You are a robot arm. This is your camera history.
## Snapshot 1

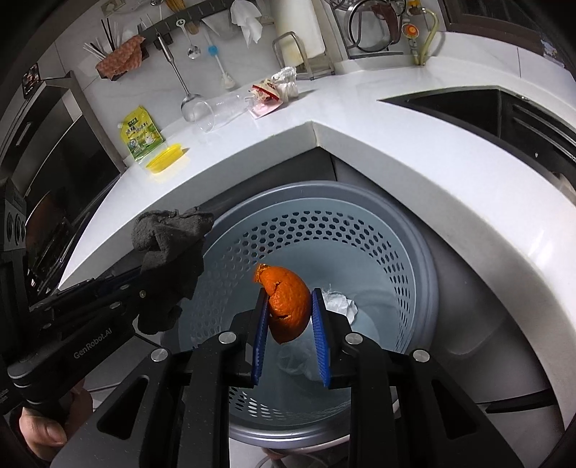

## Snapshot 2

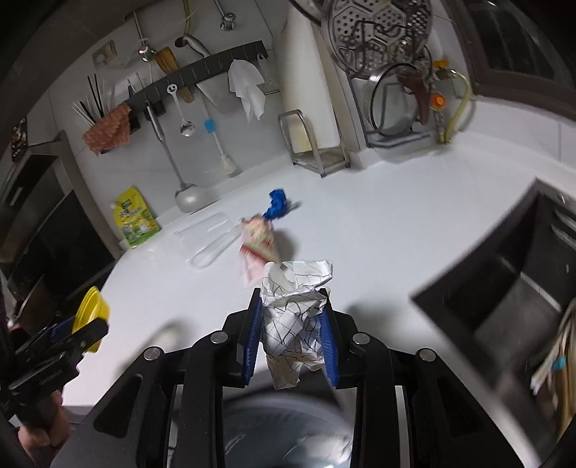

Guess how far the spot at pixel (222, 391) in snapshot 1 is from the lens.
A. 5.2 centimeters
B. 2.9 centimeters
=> A. 5.2 centimeters
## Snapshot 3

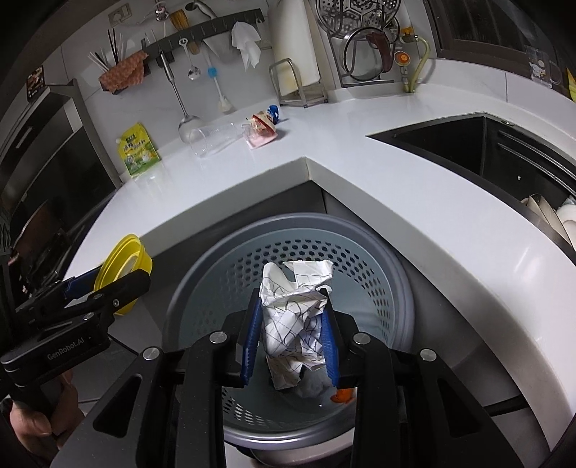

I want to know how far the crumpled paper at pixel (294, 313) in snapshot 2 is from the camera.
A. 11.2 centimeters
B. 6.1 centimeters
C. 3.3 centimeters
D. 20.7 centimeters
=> A. 11.2 centimeters
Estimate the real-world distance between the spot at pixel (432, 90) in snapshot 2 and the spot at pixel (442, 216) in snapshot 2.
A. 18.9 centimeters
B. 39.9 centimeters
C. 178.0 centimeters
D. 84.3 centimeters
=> B. 39.9 centimeters
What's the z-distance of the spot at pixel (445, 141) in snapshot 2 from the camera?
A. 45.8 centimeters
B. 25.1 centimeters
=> A. 45.8 centimeters
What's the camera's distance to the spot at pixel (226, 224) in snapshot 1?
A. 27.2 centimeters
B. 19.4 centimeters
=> A. 27.2 centimeters
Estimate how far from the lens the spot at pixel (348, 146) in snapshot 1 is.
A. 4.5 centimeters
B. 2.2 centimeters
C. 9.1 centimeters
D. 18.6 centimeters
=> D. 18.6 centimeters
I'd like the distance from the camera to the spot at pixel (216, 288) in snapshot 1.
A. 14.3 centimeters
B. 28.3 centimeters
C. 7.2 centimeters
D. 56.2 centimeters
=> B. 28.3 centimeters
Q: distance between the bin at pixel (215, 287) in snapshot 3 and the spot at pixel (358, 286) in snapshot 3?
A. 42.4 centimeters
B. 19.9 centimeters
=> B. 19.9 centimeters
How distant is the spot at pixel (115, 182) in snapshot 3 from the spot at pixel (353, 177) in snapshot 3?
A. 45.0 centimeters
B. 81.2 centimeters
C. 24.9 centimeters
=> B. 81.2 centimeters
